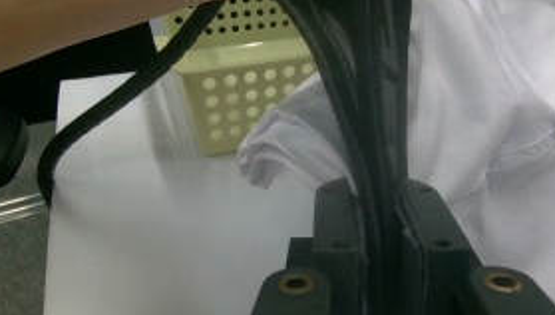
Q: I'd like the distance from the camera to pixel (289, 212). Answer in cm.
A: 31.8 cm.
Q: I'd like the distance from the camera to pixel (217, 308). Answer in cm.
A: 26.0 cm.
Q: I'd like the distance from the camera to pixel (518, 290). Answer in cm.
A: 6.4 cm.
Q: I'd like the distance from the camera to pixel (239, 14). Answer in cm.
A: 50.1 cm.
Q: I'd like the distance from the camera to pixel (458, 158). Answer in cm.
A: 14.4 cm.
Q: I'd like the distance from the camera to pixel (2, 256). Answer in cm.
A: 118.2 cm.
